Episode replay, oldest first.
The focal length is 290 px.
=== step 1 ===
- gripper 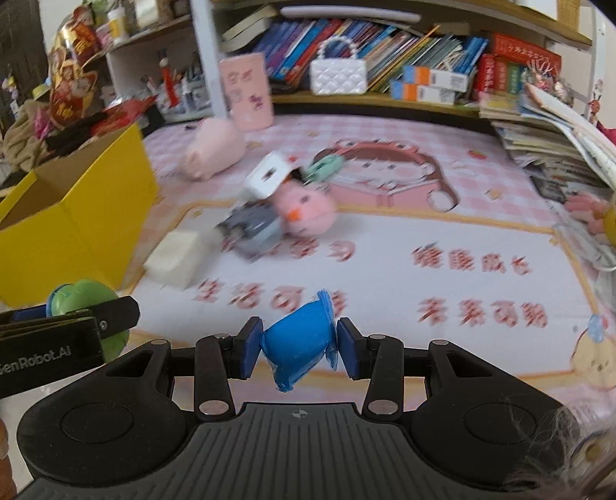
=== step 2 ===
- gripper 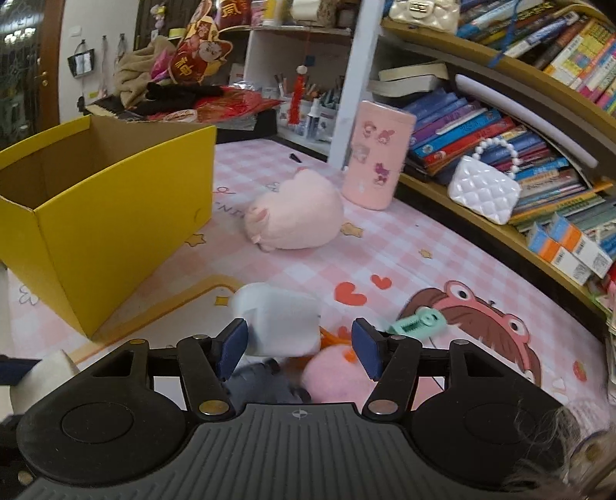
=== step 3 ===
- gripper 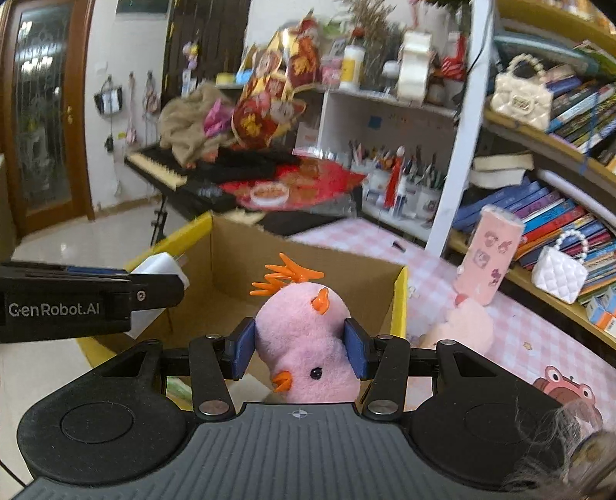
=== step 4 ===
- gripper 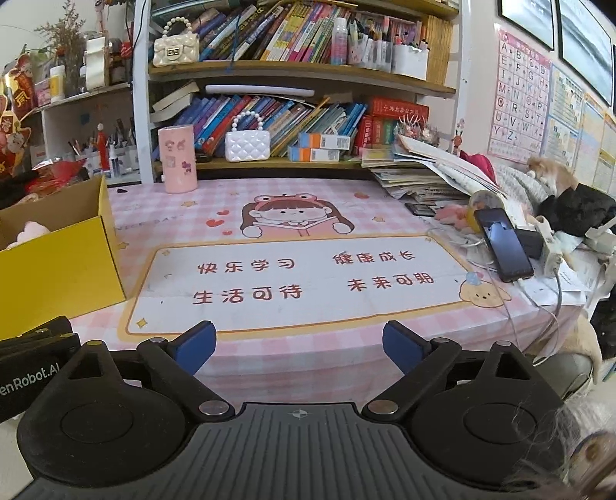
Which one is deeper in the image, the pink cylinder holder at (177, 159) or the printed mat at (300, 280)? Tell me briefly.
the pink cylinder holder
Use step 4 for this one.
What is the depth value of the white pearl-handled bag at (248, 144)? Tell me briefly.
29.1 inches from the camera.
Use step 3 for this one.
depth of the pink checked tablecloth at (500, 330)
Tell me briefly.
Depth: 15.0 inches.
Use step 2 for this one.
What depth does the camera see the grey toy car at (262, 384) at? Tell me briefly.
Somewhere near 5.9 inches.
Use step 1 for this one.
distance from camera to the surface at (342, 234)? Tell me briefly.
Roughly 11.6 inches.
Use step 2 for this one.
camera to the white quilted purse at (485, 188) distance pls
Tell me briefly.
It's 15.9 inches away.
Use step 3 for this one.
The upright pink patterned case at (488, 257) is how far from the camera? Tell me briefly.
Estimated at 15.6 inches.
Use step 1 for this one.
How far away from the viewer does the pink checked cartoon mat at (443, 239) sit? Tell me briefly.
Looks like 10.9 inches.
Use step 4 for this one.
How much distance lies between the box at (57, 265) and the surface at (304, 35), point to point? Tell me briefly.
They're about 32.0 inches apart.
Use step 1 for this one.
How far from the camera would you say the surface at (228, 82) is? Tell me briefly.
It's 18.8 inches away.
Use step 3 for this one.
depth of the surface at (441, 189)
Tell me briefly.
27.9 inches or so.
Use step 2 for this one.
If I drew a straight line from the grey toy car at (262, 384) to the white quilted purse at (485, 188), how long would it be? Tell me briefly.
approx 18.2 inches
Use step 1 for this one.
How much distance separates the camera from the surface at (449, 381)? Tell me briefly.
The surface at (449, 381) sits about 2.5 inches away.
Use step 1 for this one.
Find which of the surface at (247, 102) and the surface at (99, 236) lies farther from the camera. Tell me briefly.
It would be the surface at (247, 102).
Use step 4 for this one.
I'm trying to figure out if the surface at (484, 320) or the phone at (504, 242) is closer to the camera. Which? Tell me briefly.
Closer: the surface at (484, 320)
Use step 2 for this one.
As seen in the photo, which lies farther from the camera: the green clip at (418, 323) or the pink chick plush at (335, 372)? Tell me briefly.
The green clip.
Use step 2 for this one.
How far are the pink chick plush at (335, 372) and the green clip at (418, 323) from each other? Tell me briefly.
approx 4.9 inches
